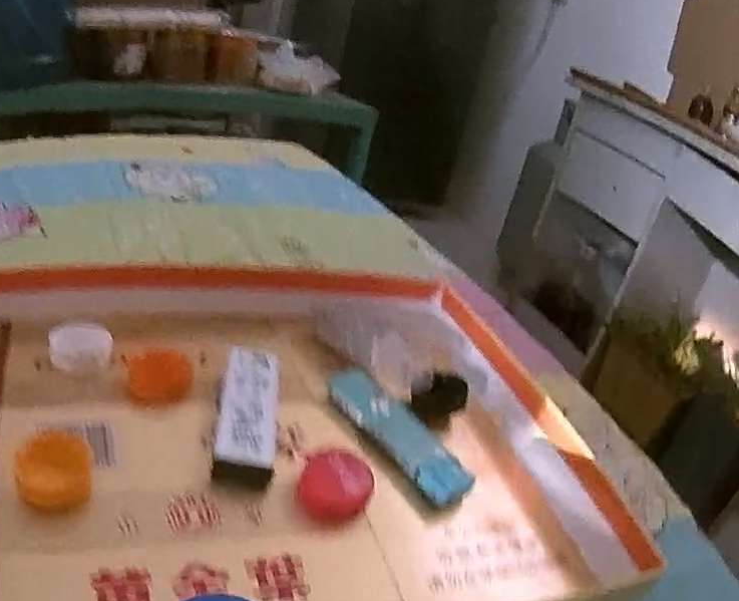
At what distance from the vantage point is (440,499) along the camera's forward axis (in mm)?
251

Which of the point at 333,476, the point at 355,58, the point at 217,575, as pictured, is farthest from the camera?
the point at 355,58

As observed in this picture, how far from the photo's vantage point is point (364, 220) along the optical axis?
580 mm

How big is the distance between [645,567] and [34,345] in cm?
30.8

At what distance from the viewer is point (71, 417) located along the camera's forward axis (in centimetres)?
23.1

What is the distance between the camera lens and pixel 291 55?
3.621 ft

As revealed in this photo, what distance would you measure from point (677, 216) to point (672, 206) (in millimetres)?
40

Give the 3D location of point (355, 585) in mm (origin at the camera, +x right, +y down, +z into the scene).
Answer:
(-3, 102, 207)

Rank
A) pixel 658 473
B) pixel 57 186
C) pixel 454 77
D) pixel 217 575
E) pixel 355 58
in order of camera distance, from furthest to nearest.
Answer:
pixel 454 77, pixel 355 58, pixel 57 186, pixel 658 473, pixel 217 575

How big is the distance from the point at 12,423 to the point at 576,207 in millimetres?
1558

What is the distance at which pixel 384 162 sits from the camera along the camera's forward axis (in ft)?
7.583

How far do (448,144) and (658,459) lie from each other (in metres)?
1.490

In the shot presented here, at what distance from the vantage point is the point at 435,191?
250.2 cm

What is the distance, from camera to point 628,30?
1.870 metres

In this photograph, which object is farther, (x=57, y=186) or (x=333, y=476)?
(x=57, y=186)

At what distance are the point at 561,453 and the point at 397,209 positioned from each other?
219.4 cm

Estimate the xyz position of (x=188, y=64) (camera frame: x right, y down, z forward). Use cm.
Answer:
(-29.3, -44.3, 103.2)

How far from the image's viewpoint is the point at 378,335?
1.060 ft

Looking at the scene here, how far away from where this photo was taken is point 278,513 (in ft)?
0.737

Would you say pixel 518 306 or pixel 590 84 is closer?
pixel 590 84

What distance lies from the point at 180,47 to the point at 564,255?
3.587 ft

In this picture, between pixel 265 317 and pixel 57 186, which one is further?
pixel 57 186

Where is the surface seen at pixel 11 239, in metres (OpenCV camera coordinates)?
(-0.245, -0.057, 0.385)
